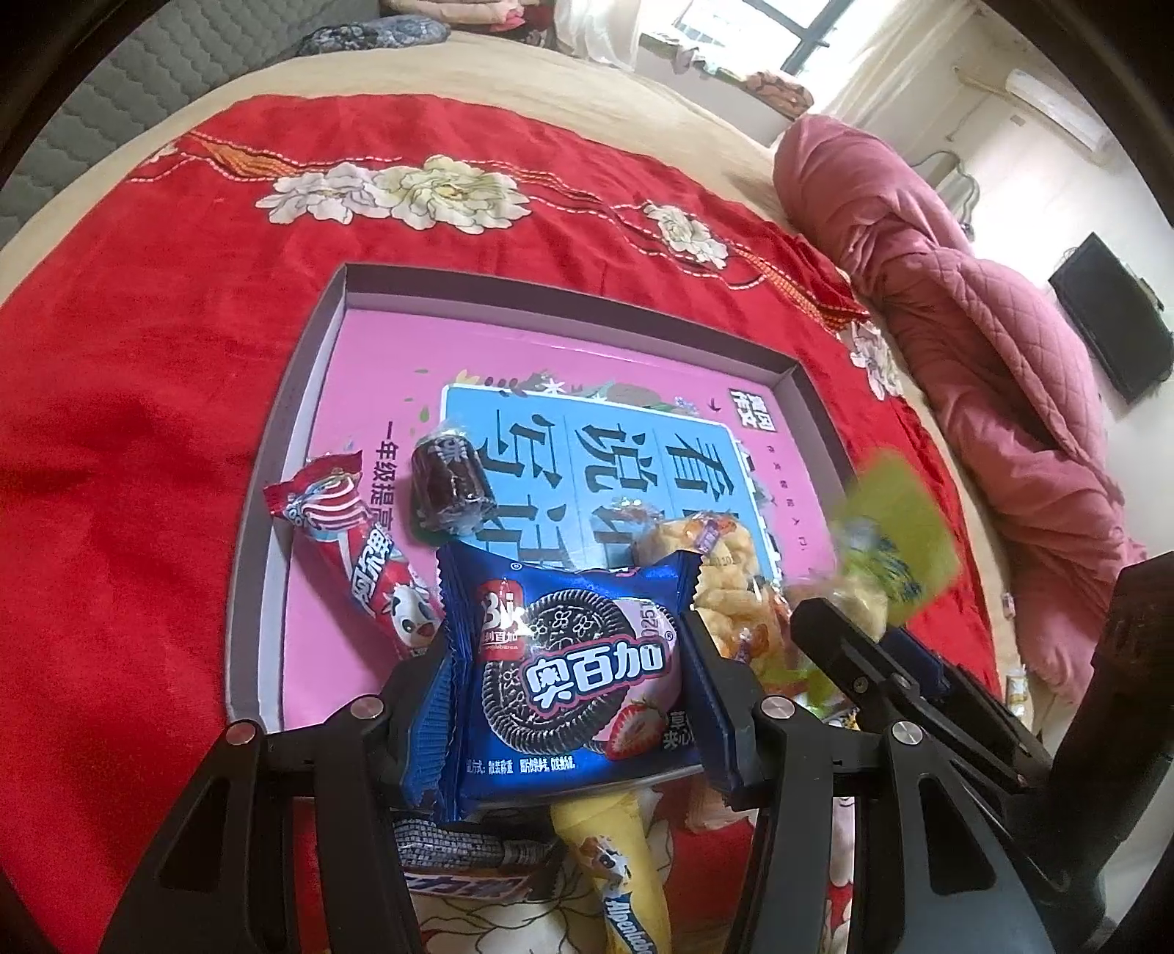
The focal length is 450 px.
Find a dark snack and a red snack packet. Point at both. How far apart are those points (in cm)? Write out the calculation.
Dark snack: pixel (454, 498), depth ~ 15.0 cm
Red snack packet: pixel (320, 498), depth ~ 13.3 cm
Gap across the image ~ 4.4 cm
Depth gap = 15.0 - 13.3 = 1.7 cm
Distance = sqrt(gap across the image**2 + depth gap**2) = sqrt(4.4**2 + 1.7**2) = 4.7 cm
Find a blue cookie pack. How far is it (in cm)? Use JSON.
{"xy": [564, 664], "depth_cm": 9.7}
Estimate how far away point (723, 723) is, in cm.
7.4
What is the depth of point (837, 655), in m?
0.126
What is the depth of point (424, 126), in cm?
31.1
